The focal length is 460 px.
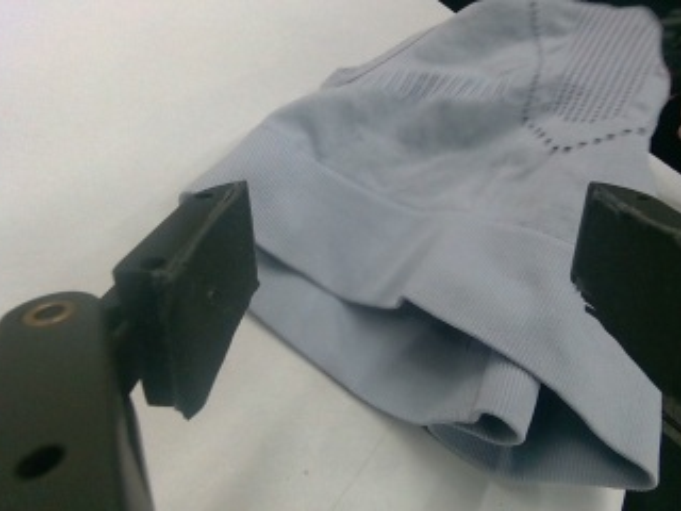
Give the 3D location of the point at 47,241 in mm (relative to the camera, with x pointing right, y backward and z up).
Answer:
(-116, -196, 6)

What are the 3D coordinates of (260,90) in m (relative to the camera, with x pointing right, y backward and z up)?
(-0.049, -0.296, 0.104)

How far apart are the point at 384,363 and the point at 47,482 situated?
16.7 cm

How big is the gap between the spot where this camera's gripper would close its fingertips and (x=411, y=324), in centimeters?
11.2

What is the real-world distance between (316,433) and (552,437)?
0.102m

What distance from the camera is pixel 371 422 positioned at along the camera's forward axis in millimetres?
191

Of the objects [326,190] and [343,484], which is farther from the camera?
[326,190]

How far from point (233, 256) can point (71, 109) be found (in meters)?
0.197

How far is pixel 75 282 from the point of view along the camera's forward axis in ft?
0.620

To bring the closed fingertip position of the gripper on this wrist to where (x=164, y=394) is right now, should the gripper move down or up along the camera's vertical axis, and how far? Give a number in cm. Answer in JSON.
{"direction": "down", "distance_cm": 2.7}

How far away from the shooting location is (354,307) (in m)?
0.215

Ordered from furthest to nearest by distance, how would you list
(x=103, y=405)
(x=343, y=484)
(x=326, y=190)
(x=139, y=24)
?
(x=139, y=24) > (x=326, y=190) > (x=343, y=484) > (x=103, y=405)

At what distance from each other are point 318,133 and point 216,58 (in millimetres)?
107

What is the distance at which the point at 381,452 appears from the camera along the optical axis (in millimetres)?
185

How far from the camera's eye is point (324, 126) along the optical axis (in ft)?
0.796

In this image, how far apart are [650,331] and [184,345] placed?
7.9cm

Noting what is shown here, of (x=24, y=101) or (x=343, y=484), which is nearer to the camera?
(x=343, y=484)

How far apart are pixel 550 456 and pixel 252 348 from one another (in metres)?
0.134

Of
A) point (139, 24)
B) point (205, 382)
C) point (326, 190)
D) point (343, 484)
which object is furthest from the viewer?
point (139, 24)

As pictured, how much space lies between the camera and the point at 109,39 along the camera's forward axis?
27.8 centimetres

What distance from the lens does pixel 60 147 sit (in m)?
0.224

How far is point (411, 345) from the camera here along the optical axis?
206mm

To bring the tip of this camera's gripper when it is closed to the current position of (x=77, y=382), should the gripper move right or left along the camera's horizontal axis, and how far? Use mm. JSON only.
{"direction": "left", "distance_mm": 45}

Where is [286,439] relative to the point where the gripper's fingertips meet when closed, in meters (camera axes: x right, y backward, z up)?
(-0.035, -0.070, -0.074)

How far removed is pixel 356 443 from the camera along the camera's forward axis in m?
0.184

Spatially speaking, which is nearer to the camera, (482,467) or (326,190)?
(482,467)

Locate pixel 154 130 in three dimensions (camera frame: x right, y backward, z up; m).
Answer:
(-0.095, -0.248, 0.064)
